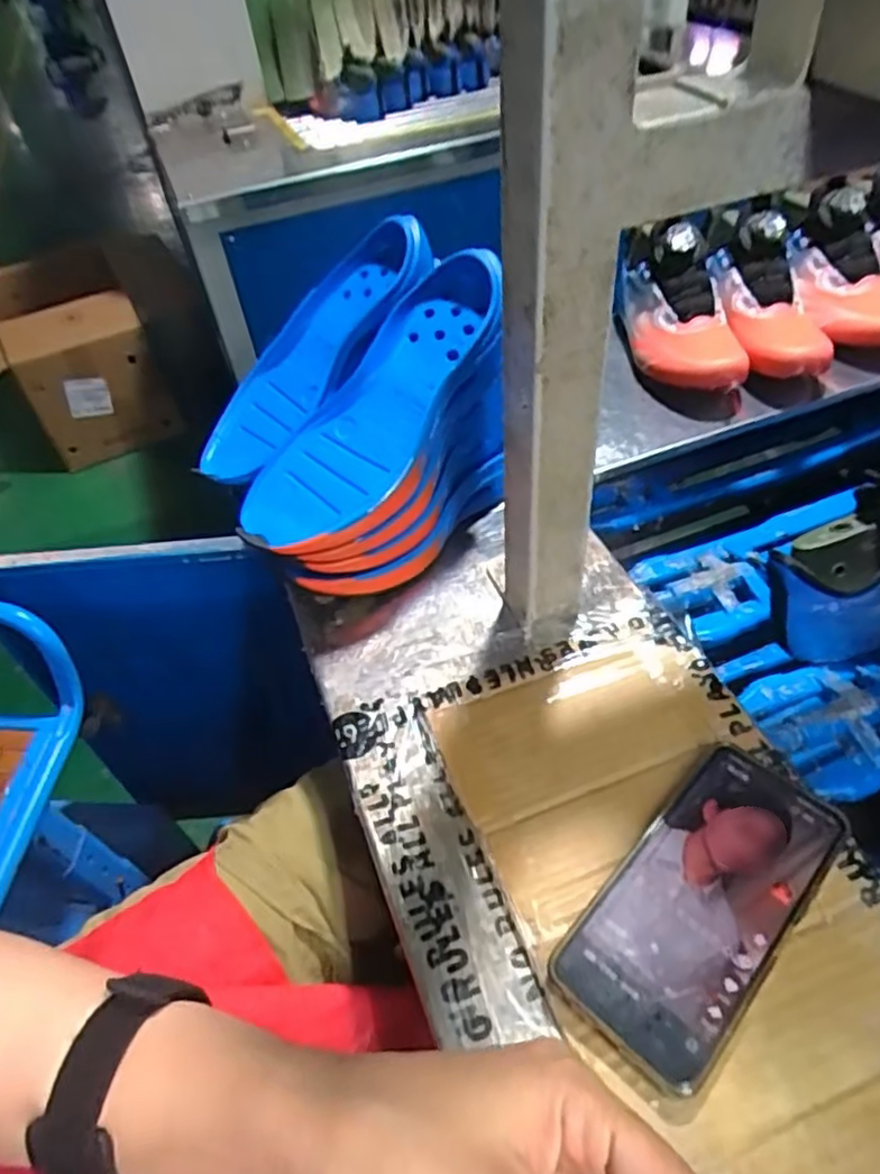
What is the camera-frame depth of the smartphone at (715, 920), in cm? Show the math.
Opposite edges: (790, 779), (613, 1044)
Physical span across the view ≈ 16.0 cm
Span in pixels = √((790 − 613)² + (1044 − 779)²) = 319 px
Focal length ≈ 700 px
Distance from the camera = focal length × physical span ÷ span in pixels = 700 × 16.0 ÷ 319 = 35.1 cm
